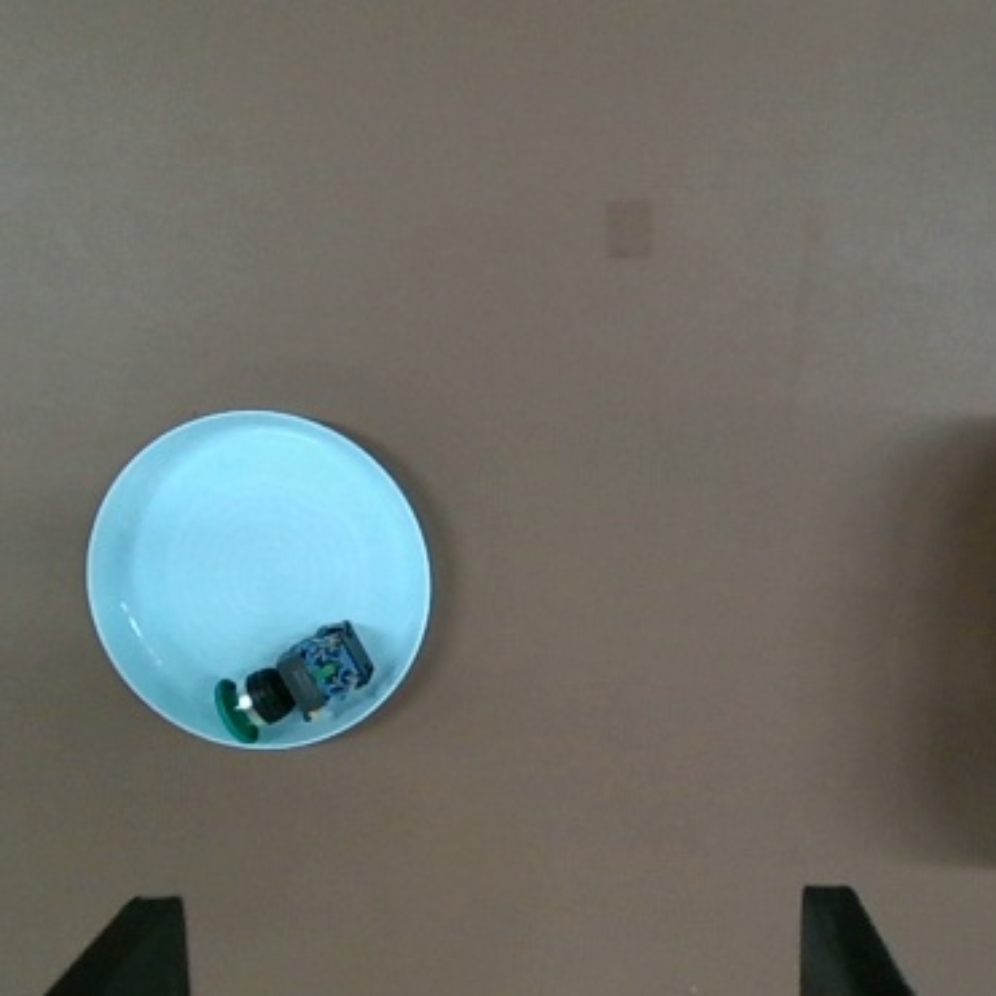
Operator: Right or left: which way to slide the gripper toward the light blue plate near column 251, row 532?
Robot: left
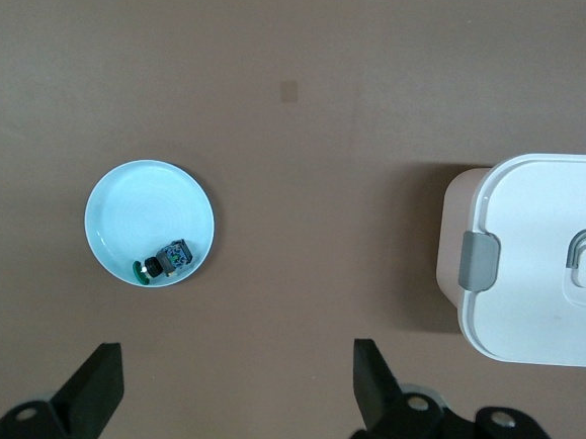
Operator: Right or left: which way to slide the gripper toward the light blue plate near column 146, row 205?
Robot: left
